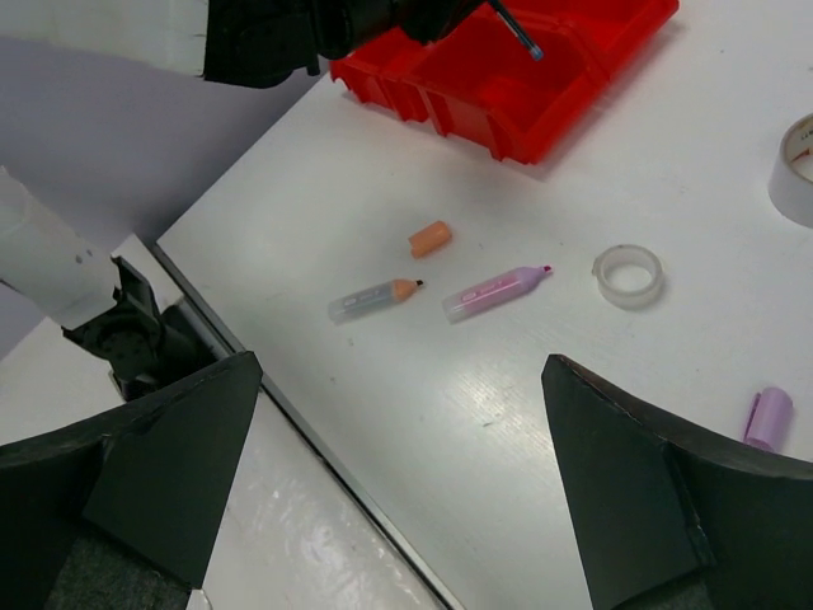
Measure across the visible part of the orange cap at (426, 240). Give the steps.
Real span ≈ 4.3 cm
Endpoints: (412, 249), (449, 227)
Apparent span = √((449 - 412)² + (249 - 227)²) = 43 px
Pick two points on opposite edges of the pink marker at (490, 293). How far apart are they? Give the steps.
Real span ≈ 10.3 cm
Endpoints: (445, 313), (550, 268)
Apparent span = √((550 - 445)² + (313 - 268)²) = 114 px
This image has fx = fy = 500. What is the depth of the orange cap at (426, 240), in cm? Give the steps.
Distance = focal length × real span / apparent span = 500 × 4.3 / 43 = 50.0 cm
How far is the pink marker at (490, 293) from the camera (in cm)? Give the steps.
Distance = focal length × real span / apparent span = 500 × 10.3 / 114 = 45.2 cm
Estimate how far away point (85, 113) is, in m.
0.619
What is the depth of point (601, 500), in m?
0.102
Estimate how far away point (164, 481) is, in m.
0.096
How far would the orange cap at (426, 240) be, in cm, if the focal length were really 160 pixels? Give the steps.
Distance = focal length × real span / apparent span = 160 × 4.3 / 43 = 16.0 cm
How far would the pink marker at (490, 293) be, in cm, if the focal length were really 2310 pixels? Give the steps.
Distance = focal length × real span / apparent span = 2310 × 10.3 / 114 = 208.7 cm
